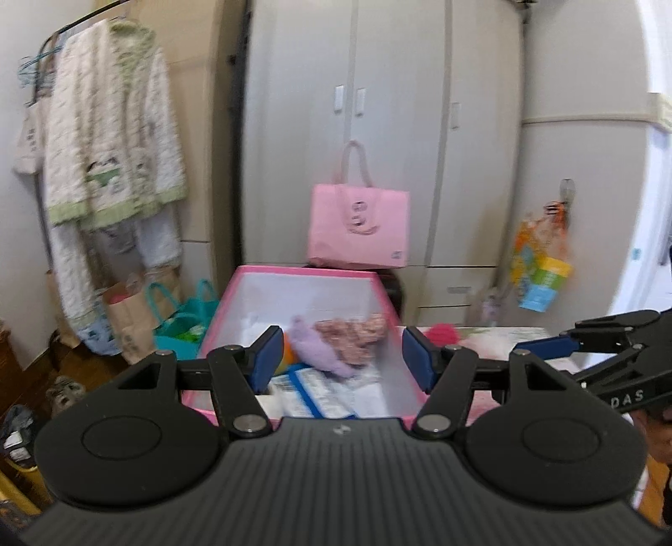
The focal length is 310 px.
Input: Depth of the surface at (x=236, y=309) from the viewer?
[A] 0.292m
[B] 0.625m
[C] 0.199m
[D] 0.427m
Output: [D] 0.427m
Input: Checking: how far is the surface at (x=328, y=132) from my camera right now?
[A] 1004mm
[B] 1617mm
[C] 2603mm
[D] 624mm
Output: [A] 1004mm
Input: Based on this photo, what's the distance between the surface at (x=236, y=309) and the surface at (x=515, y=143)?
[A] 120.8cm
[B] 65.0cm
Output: [A] 120.8cm
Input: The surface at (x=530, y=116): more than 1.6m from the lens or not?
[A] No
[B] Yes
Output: [A] No
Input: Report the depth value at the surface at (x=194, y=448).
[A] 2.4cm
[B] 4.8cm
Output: [B] 4.8cm
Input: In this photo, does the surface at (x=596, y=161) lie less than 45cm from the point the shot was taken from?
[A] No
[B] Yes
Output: [A] No
